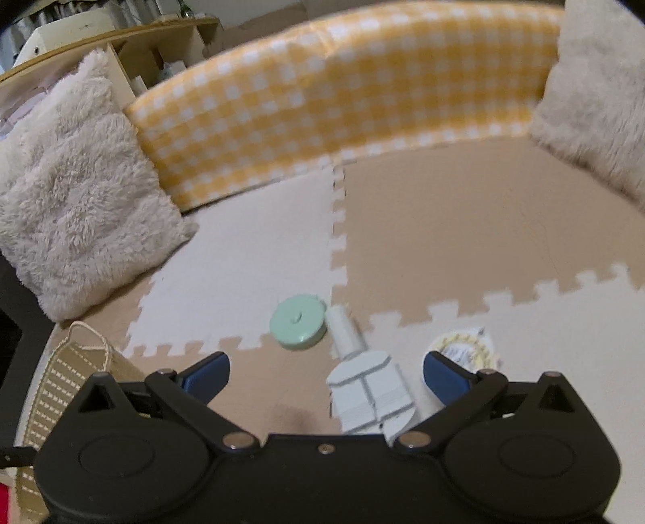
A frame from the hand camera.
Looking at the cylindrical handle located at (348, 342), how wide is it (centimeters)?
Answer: approx. 1.8 centimeters
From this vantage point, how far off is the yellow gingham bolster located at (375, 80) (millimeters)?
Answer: approx. 320 millimeters
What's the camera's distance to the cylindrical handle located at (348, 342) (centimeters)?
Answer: approx. 20.5 centimeters
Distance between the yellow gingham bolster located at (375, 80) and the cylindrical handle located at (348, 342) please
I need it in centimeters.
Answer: approx. 32.2 centimeters
